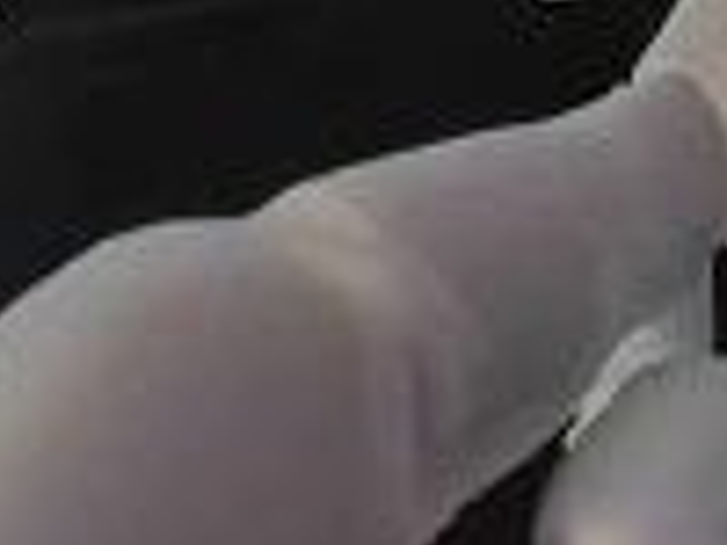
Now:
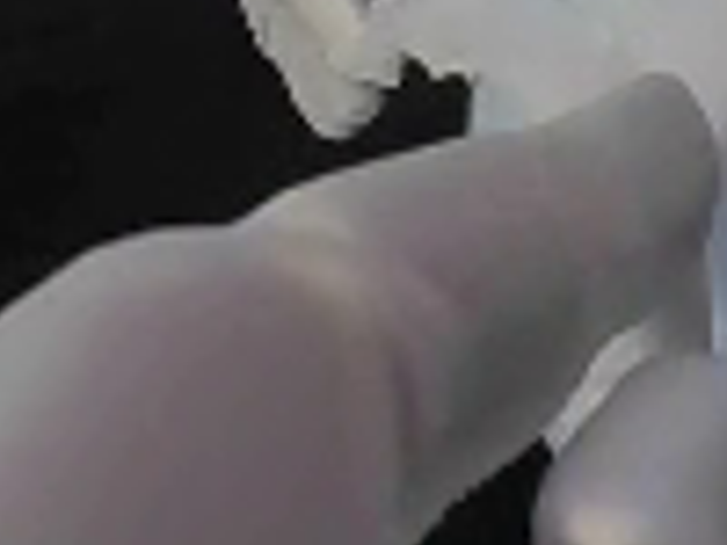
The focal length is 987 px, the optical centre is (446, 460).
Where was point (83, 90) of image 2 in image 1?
[417, 70]
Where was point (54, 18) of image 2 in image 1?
out of view
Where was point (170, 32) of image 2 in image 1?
[512, 19]
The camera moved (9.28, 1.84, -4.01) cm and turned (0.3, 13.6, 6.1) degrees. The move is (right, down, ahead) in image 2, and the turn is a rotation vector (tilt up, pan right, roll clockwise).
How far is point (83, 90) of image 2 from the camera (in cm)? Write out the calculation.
Same point in image 1: (417, 70)
Lens distortion: too large to triangulate
Depth ≈ 97.3 cm
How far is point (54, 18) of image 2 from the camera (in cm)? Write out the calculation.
Same point in image 1: out of view, so can't triangulate
Depth ≈ 103.2 cm
